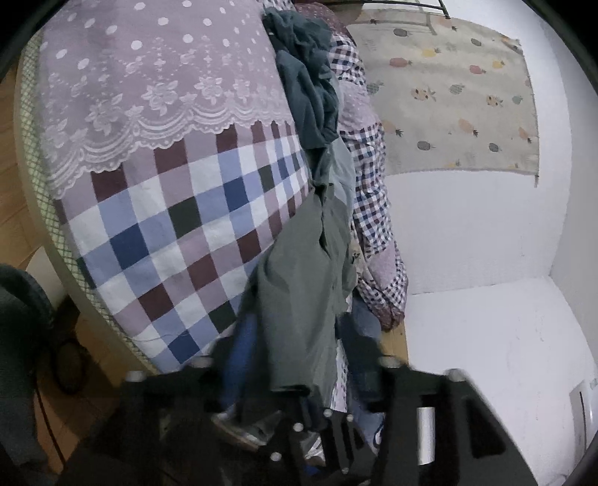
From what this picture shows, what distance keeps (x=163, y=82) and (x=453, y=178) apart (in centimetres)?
171.1

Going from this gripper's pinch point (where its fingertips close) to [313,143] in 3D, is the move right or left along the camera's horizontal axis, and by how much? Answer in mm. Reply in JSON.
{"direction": "right", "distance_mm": 34}

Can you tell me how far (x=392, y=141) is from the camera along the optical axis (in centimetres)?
124.0

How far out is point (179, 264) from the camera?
161mm

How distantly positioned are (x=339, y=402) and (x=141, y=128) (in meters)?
0.837

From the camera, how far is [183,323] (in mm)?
172

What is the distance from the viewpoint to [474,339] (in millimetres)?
1274

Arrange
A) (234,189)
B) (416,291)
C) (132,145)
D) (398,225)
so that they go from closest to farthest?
1. (132,145)
2. (234,189)
3. (398,225)
4. (416,291)

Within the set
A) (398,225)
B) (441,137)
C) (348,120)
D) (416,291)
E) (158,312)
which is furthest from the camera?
(416,291)

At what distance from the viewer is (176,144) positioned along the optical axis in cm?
13.0

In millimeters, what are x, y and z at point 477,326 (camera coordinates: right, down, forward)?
(1459, 535, 1344)

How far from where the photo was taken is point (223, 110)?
14.8 centimetres

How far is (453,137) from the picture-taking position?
3.576 feet

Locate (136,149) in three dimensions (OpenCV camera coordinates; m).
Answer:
(-0.102, -0.071, 0.111)

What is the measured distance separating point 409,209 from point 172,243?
5.338 ft

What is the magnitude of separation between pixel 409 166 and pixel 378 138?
526 mm

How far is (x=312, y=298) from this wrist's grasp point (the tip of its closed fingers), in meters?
0.209

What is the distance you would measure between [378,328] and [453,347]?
653 mm

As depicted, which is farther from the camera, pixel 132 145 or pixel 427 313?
pixel 427 313

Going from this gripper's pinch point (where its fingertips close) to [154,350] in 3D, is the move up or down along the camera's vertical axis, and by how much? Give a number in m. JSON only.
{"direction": "down", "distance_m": 0.040}

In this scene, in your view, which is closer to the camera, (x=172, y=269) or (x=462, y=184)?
(x=172, y=269)

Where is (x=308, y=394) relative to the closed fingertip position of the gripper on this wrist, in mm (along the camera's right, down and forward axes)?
(11, 71, 28)

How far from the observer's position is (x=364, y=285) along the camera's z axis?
129.5 centimetres

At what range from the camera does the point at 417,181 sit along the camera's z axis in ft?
4.386

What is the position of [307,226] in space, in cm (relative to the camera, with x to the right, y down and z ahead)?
(1.7, -4.4, 30.3)

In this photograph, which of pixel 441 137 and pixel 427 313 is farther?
pixel 427 313

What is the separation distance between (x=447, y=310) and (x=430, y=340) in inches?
14.51
